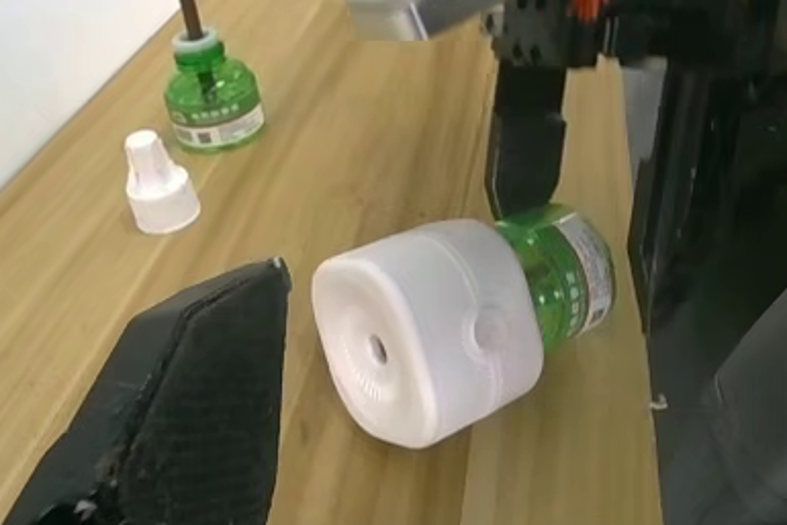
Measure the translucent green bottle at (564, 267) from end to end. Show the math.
Actual size: about 4.0 cm
Edges: (541, 211), (589, 328)
Apparent size = sqrt((589 - 541)^2 + (328 - 211)^2) = 126 px
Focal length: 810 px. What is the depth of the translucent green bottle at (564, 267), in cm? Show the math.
Depth = focal length * actual size / apparent size = 810 * 4.0 / 126 = 25.7 cm
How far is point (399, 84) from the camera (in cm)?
43.0
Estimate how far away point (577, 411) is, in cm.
26.4
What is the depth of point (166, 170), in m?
0.330
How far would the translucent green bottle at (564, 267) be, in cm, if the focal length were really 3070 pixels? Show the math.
Depth = focal length * actual size / apparent size = 3070 * 4.0 / 126 = 97.5 cm
